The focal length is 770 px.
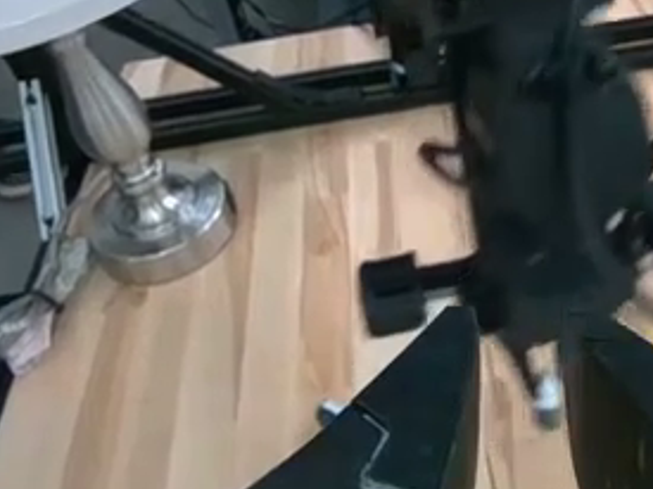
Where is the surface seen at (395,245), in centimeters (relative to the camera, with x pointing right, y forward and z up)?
(6.2, 67.1, -0.1)

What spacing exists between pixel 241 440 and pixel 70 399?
0.495 feet

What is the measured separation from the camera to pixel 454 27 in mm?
306

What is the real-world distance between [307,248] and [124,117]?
7.23 inches

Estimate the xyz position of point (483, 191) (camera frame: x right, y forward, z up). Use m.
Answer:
(0.069, 0.330, 0.023)

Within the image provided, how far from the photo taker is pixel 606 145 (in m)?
0.272

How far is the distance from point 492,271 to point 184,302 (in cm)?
38.8

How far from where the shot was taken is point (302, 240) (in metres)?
0.700

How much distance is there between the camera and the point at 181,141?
837mm

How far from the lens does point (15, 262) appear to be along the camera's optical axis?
212.3 cm

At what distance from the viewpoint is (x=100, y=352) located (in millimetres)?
663

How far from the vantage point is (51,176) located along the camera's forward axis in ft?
2.577

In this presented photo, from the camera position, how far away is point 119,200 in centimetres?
71.0

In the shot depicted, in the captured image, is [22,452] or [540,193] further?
[22,452]

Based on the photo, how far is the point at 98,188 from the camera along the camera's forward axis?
0.794 m

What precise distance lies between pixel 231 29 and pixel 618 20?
127.8 cm

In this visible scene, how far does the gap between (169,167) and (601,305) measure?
0.526 metres

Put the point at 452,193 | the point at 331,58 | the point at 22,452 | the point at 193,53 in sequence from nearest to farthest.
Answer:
1. the point at 22,452
2. the point at 452,193
3. the point at 193,53
4. the point at 331,58

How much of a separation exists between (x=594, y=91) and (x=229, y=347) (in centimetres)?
42.8

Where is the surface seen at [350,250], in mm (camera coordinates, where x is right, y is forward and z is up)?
(23, 679, -5)

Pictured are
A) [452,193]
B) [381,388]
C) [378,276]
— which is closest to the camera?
[381,388]

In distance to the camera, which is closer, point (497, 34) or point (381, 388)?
point (381, 388)

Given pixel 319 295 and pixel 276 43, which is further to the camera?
pixel 276 43
